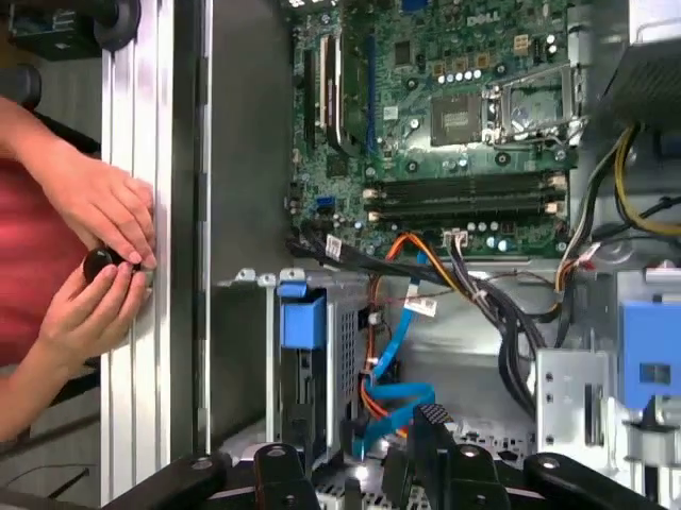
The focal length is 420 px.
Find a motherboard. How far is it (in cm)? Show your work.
Location: (438, 121)
Opposite edges: (294, 129), (580, 129)
Size in pixels = 580 - 294 = 286 px
Physical size ≈ 25.2 cm
Depth = focal length * physical size / size in pixels = 420 * 25.2 / 286 = 37.0 cm
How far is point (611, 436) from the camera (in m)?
0.192
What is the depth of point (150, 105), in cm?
52.4
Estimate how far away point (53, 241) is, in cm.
65.7
